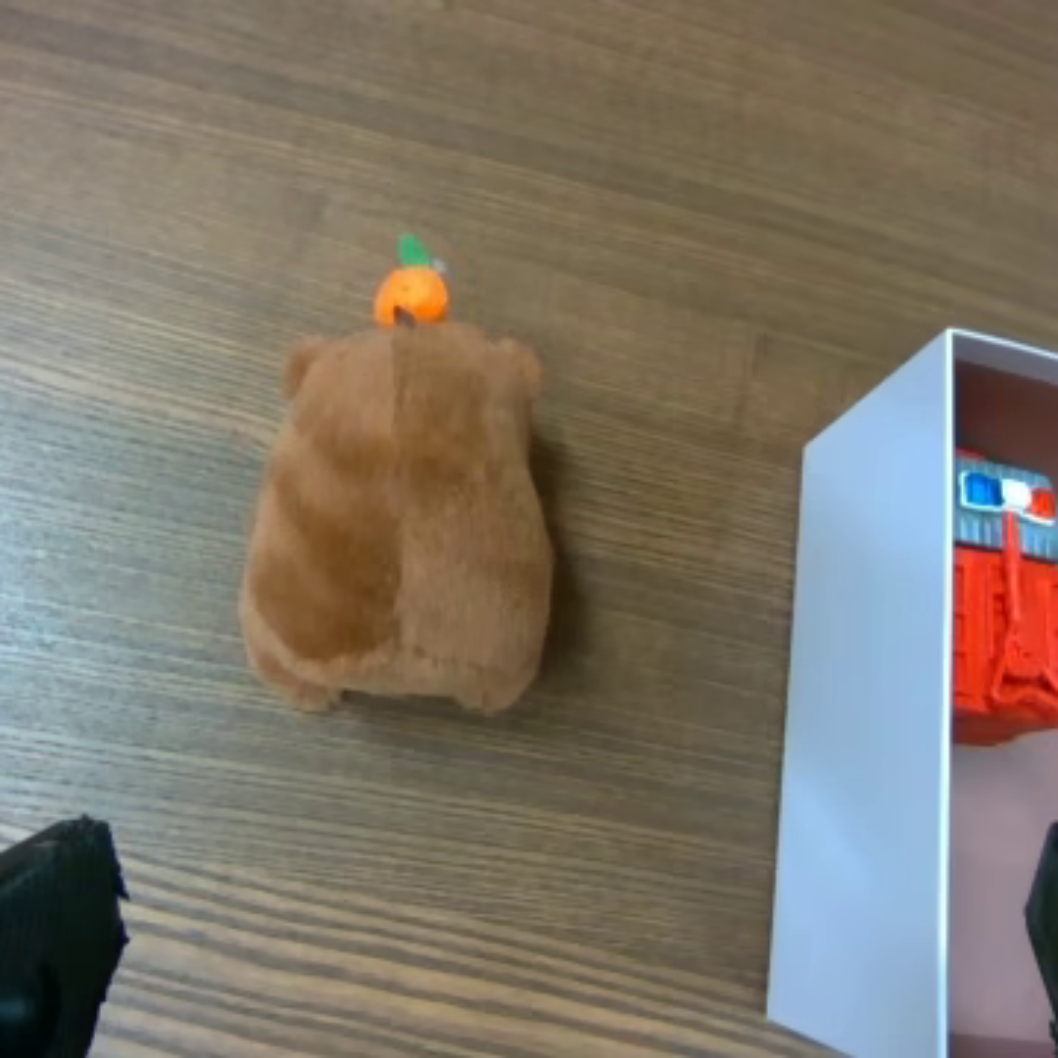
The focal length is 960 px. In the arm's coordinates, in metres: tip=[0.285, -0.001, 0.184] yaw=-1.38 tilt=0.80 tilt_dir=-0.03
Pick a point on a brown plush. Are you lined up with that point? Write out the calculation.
Brown plush: pixel (398, 556)
Where the gripper would land if lowered vertically: (428, 852)
Offset right in the picture: about -0.017 m
Offset up in the picture: about 0.065 m
Picture right, in the arm's axes = (cos(yaw), sin(yaw)) = (cos(-1.38), sin(-1.38)) = (0.190, -0.982)
Picture up, in the arm's axes = (-sin(yaw), cos(yaw)) = (0.982, 0.190)
Move = offset right * picture right + offset up * picture up = -0.017 * (0.190, -0.982) + 0.065 * (0.982, 0.190) = (0.061, 0.029) m
New position = tip + move = (0.285, -0.001) + (0.061, 0.029) = (0.346, 0.028) m
Distance to move = sqrt(0.061^2 + 0.029^2) = 0.068 m
Lined up (within 0.02 m)? 0.068 >= 0.02, so no
